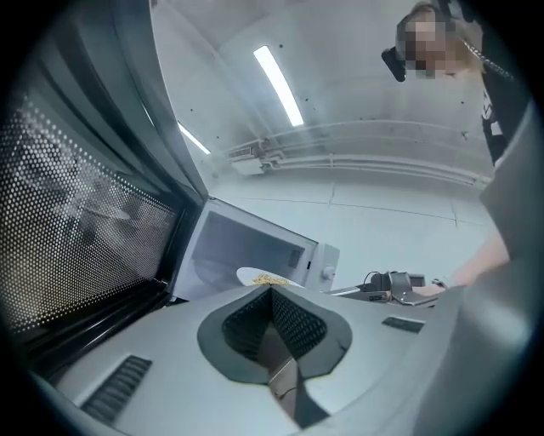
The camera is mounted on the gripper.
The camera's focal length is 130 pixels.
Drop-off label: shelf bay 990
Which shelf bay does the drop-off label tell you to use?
Shelf bay 990
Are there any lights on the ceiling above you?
Yes, long bright ones
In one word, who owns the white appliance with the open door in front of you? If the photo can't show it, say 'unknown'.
Unknown
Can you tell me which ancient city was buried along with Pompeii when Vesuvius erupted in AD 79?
Herculaneum was also buried by the eruption of Vesuvius in AD 79.
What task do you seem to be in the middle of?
Possibly heating food in a microwave
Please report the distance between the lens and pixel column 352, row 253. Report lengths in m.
1.85 m
